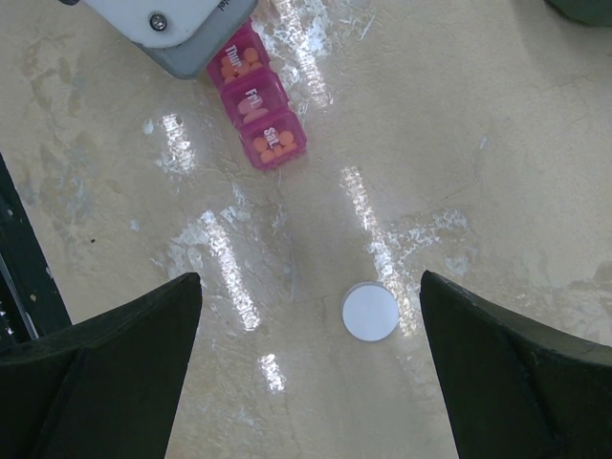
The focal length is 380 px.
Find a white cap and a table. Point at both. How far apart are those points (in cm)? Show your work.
White cap: pixel (370, 312), depth: about 25.6 cm
Table: pixel (497, 143), depth: about 26.2 cm
Offset in the image plane: about 14.7 cm
Depth offset = 26.2 - 25.6 = 0.6 cm
Straight-line distance = sqrt(offset in the image plane^2 + depth offset^2) = sqrt(14.7^2 + 0.6^2) = 14.7 cm
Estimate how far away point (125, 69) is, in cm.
26.5
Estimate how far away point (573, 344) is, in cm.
7.6
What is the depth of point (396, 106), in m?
0.263
